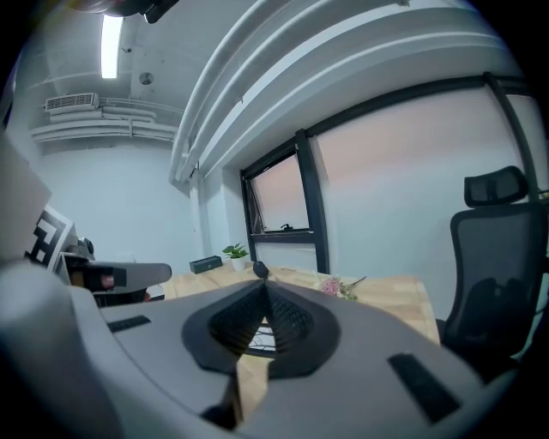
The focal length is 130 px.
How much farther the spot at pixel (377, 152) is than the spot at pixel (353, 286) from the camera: 21.4 cm.
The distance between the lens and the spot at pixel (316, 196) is 92.8 cm.
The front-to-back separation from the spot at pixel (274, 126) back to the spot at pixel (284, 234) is 34.1 cm.
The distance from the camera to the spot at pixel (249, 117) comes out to 94.7 cm.
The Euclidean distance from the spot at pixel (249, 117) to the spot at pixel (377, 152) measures 104.1 cm.
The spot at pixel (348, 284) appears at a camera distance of 46.8 cm.
